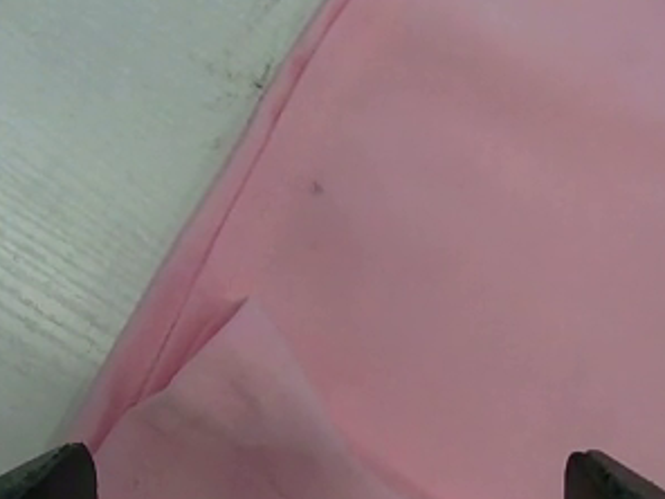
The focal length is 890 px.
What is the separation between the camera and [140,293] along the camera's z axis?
23.6 cm

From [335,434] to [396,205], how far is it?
71 mm

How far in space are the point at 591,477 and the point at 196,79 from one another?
0.528 ft

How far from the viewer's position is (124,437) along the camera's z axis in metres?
0.230

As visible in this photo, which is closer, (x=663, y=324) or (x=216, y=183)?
(x=216, y=183)

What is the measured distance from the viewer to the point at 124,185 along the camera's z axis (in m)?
0.237

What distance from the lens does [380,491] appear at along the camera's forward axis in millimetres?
260

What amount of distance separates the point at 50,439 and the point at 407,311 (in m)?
0.109

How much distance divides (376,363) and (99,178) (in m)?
0.094

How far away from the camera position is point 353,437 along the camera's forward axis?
25.8 cm

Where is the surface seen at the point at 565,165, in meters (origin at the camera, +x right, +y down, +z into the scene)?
(0.077, -0.028, 0.296)

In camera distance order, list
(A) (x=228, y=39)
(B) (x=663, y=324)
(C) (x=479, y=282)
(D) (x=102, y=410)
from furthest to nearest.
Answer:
(B) (x=663, y=324)
(C) (x=479, y=282)
(A) (x=228, y=39)
(D) (x=102, y=410)

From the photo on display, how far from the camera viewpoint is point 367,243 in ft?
0.867

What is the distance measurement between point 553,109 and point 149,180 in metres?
0.137

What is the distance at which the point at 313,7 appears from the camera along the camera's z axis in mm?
263

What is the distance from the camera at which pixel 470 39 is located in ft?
0.931

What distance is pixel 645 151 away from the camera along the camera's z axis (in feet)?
1.023

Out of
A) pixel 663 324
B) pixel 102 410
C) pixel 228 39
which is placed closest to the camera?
pixel 102 410

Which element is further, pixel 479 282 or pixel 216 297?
pixel 479 282

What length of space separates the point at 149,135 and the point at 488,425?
136 millimetres

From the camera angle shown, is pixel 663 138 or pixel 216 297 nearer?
pixel 216 297

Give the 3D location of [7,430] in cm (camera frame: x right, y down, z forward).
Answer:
(-8.1, 4.5, 21.9)

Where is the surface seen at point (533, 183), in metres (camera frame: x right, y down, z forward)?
(0.066, -0.021, 0.291)
